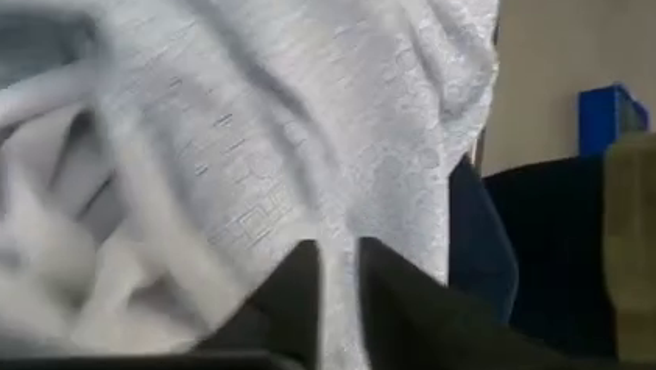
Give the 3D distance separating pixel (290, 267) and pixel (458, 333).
about 3.3 centimetres
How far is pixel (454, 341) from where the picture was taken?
about 6.5 centimetres
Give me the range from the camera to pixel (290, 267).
about 8.9 centimetres
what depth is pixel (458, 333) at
about 6.7 centimetres
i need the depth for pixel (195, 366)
about 3.5 centimetres
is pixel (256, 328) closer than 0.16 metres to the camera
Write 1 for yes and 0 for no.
1
